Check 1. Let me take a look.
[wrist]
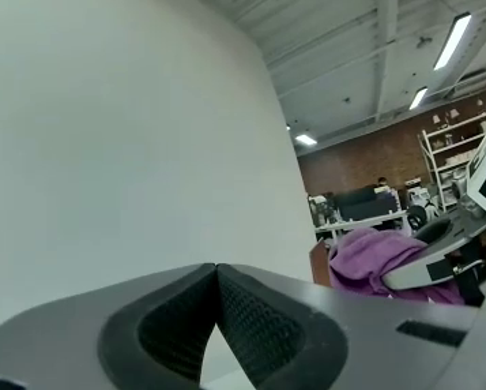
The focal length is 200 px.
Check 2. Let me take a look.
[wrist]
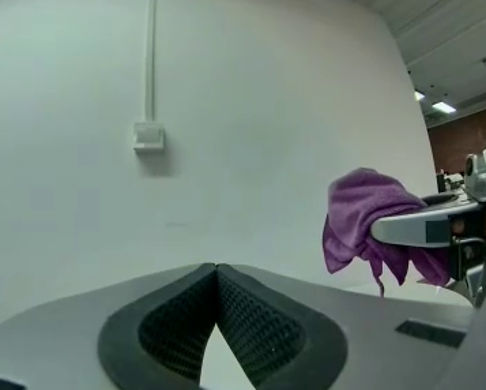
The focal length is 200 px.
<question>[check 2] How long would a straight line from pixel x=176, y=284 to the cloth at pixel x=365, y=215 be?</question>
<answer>0.6 ft</answer>
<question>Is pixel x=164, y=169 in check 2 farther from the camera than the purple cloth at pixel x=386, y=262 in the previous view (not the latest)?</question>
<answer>yes</answer>
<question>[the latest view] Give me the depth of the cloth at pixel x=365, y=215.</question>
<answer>0.6 ft</answer>
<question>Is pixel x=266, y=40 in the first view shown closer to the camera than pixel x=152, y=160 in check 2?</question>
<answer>no</answer>
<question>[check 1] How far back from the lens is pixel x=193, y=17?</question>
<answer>2.7 ft</answer>
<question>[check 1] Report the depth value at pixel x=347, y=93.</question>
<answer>10.4 ft</answer>
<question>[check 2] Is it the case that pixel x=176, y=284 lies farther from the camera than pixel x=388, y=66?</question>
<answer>no</answer>
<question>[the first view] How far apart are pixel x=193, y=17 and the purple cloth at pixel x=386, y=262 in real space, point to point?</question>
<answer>4.1 ft</answer>
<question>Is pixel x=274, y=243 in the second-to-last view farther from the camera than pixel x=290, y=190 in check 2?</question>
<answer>yes</answer>
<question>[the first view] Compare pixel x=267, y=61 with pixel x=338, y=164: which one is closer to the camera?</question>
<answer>pixel x=267, y=61</answer>
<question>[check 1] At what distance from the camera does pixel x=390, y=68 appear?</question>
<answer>8.1 ft</answer>
